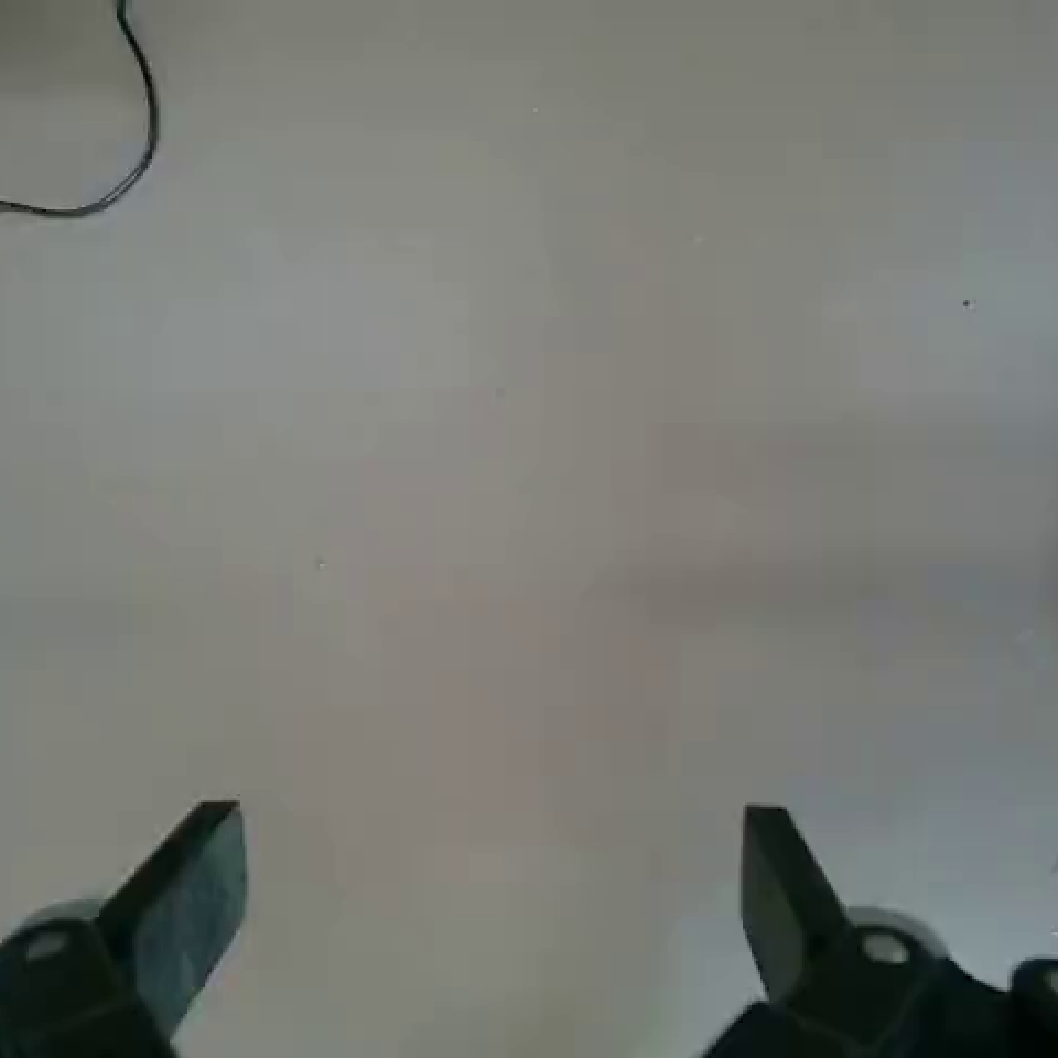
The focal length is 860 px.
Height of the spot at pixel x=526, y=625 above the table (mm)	0
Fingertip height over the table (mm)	420
